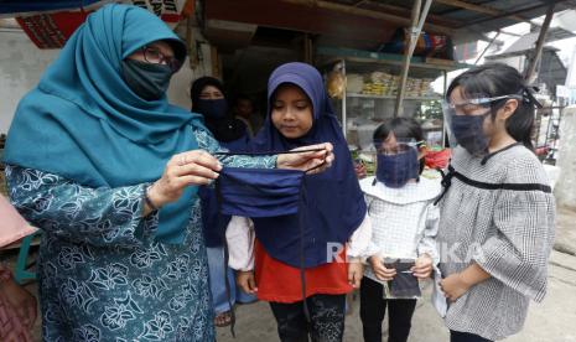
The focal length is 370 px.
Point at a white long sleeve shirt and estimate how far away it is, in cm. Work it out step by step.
Position in the image: (401, 219)
Edges: (379, 280), (403, 186)
Apparent size = √((403 − 379)² + (280 − 186)²) = 97 px
Physical size ≈ 36.2 cm
Distance from the camera = focal length × physical size / apparent size = 370 × 36.2 / 97 = 138.1 cm
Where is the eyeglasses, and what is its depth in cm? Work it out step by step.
Position in the image: (160, 58)
Edges: (143, 50), (180, 66)
Apparent size = √((180 − 143)² + (66 − 50)²) = 40 px
Physical size ≈ 11.3 cm
Distance from the camera = focal length × physical size / apparent size = 370 × 11.3 / 40 = 104.5 cm
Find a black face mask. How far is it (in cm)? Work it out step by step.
Position in the image: (146, 78)
Edges: (122, 67), (167, 87)
Apparent size = √((167 − 122)² + (87 − 67)²) = 49 px
Physical size ≈ 13.5 cm
Distance from the camera = focal length × physical size / apparent size = 370 × 13.5 / 49 = 101.9 cm
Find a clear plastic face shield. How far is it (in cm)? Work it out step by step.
Position in the image: (471, 120)
Edges: (453, 146), (486, 97)
Apparent size = √((486 − 453)² + (146 − 97)²) = 59 px
Physical size ≈ 18.6 cm
Distance from the camera = focal length × physical size / apparent size = 370 × 18.6 / 59 = 116.6 cm
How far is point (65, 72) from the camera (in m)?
0.945
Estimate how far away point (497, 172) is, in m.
1.101
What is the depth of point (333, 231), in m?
1.271
